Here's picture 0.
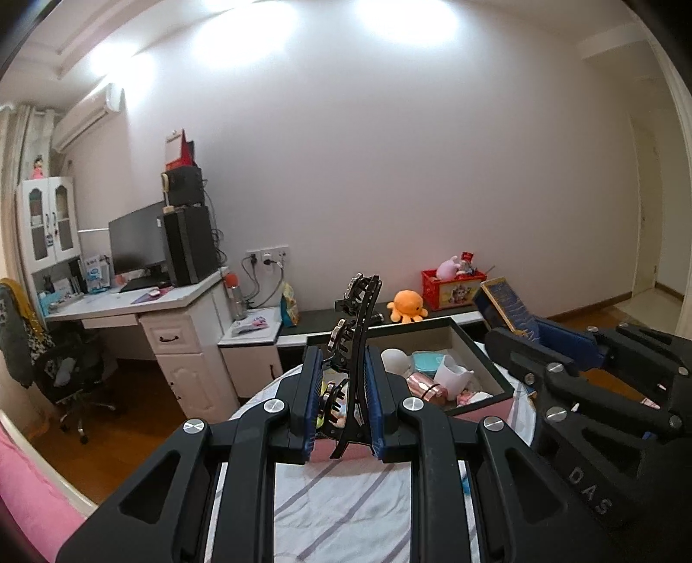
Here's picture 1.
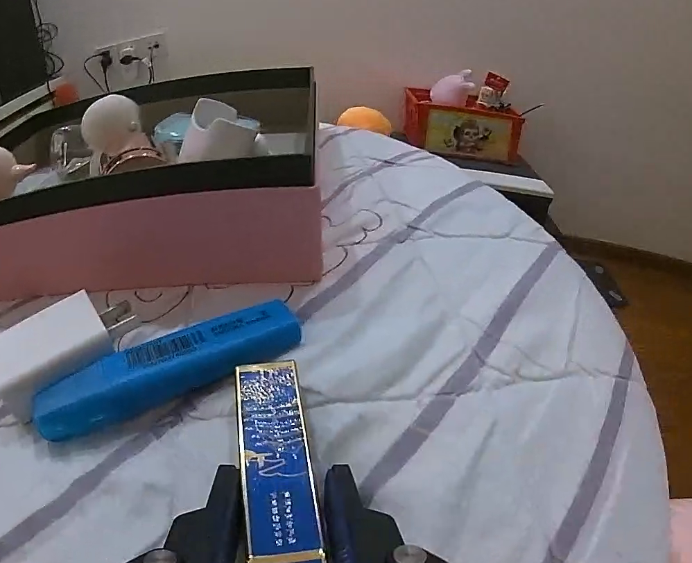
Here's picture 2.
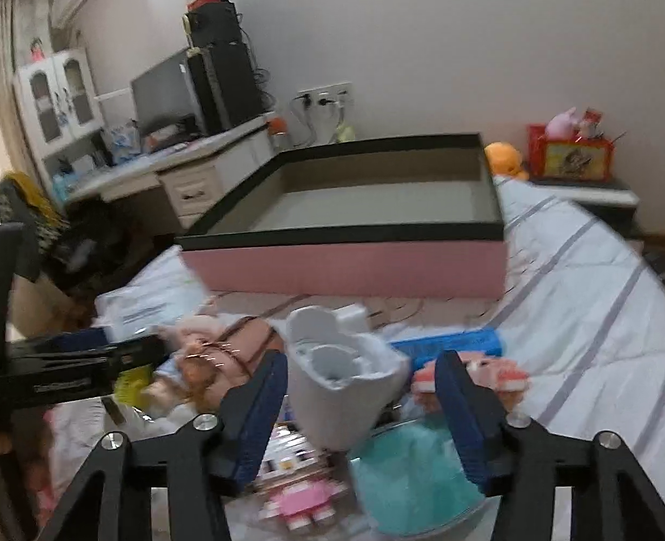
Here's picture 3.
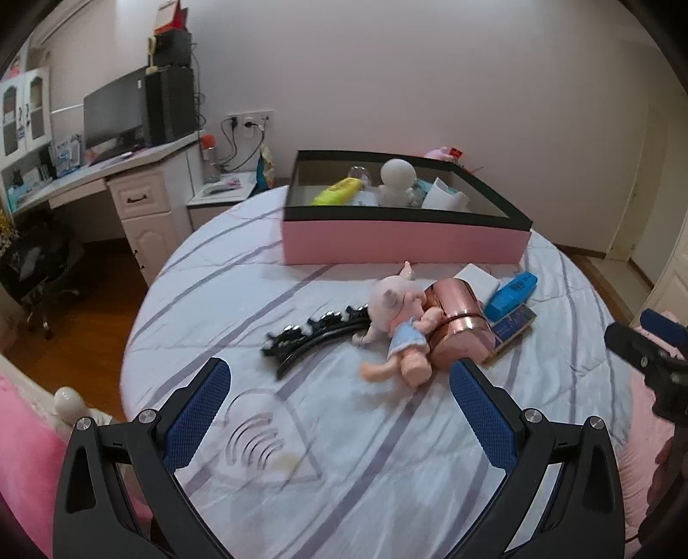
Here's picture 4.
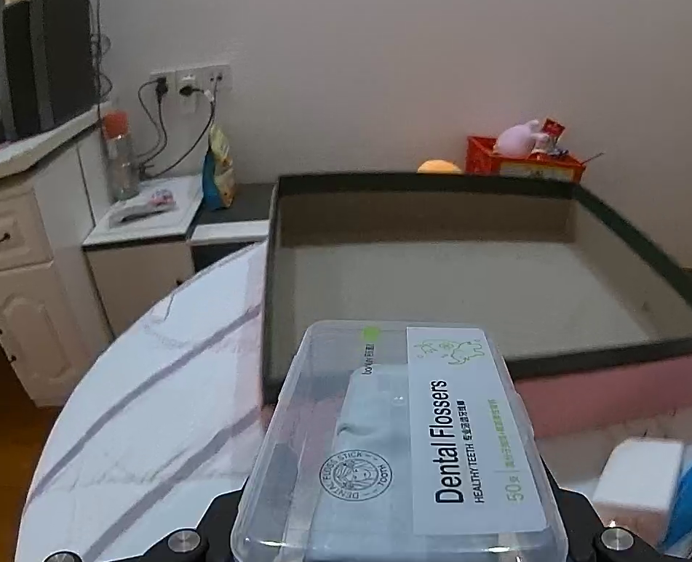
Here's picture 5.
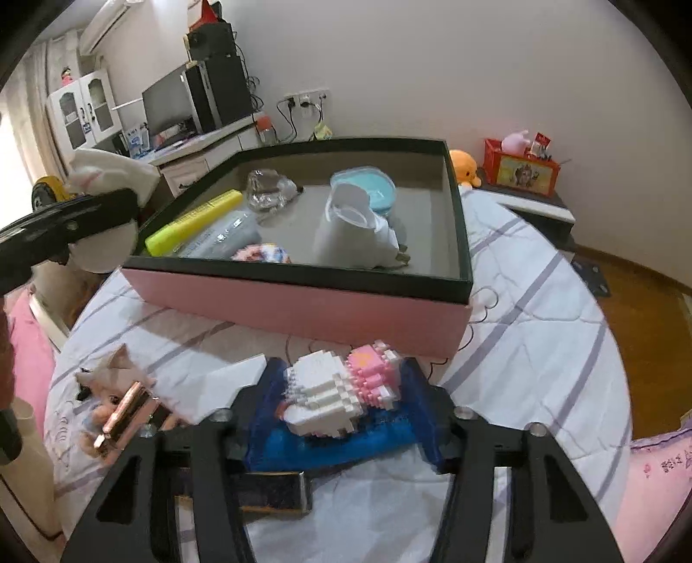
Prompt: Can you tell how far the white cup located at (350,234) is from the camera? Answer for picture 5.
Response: That's 15.5cm.

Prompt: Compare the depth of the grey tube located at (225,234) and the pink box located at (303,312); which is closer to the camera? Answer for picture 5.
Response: The pink box, it seems.

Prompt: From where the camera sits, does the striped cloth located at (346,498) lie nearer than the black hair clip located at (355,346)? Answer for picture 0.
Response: no

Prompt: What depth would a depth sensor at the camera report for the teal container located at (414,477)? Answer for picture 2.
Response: That's 11.1cm.

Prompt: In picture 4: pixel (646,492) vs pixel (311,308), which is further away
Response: That's pixel (311,308).

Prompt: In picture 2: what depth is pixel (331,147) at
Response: It's about 42.8cm away.

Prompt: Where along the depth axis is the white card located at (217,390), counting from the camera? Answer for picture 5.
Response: It's roughly 12.7cm from the lens.

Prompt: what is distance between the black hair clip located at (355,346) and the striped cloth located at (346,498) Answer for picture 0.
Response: Best guess: 22.9cm.

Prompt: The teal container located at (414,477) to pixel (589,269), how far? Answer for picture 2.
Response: Close to 21.5cm.

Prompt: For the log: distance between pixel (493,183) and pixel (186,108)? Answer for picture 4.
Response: Somewhere around 112.5cm.

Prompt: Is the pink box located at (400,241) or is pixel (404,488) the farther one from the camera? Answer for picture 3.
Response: I think the pink box located at (400,241).

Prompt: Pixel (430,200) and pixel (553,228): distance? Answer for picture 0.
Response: About 104.4cm.

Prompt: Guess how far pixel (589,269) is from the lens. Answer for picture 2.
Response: I'd estimate 20.9cm.

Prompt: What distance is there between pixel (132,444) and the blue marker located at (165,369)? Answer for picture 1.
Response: Straight line: 2.8cm.

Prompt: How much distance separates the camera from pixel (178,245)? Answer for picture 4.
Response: Depth: 104.6cm.

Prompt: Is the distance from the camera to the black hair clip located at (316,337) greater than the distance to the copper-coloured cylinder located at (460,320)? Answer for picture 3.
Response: yes

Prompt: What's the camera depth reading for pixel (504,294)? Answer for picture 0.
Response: 12.1cm.

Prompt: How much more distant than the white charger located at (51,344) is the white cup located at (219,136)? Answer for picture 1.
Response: It's 8.2cm farther away.

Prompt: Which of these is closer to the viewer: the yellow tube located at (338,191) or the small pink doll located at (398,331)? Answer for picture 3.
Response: Closer: the small pink doll

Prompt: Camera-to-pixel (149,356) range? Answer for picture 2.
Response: Maybe 18.8cm.

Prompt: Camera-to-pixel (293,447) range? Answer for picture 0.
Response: 6.6cm from the camera.

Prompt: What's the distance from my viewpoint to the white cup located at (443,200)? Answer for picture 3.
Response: It's about 29.1cm away.

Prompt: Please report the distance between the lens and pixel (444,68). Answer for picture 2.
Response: The depth is 110.1cm.

